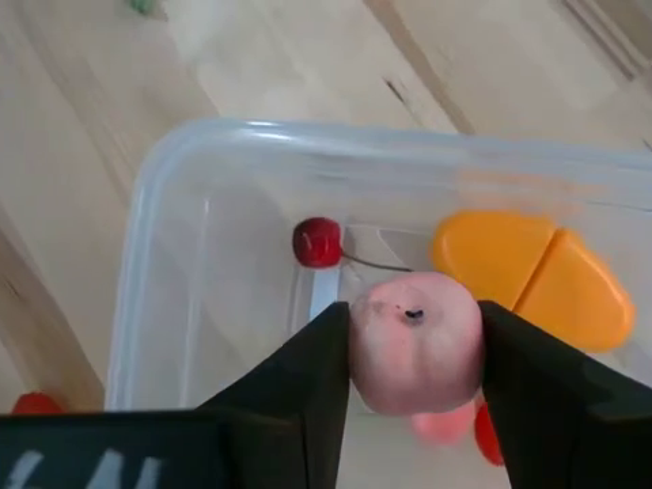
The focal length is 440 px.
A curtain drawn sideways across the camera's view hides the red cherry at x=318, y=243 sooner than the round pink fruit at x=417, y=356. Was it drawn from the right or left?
Left
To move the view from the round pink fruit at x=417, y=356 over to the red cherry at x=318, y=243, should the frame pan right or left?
Left
